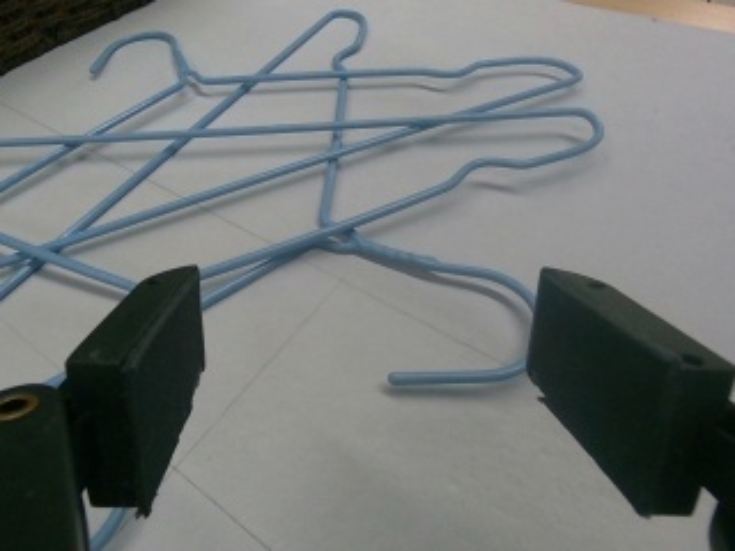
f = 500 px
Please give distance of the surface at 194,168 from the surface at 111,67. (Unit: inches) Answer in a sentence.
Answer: A straight line from the surface at 194,168 to the surface at 111,67 would be 5.2 inches long.
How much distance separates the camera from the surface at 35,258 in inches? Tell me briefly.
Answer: The camera depth at the surface at 35,258 is 8.0 inches.
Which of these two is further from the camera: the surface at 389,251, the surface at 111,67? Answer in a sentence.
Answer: As for the surface at 389,251 and the surface at 111,67, the farther away is the surface at 111,67.
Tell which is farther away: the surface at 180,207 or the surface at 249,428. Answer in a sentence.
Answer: From the camera's viewpoint, the farther of the surface at 180,207 and the surface at 249,428 is the surface at 180,207.
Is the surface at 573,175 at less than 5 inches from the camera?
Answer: no
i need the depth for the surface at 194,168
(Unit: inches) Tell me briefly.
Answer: The surface at 194,168 sits 9.7 inches from the camera.
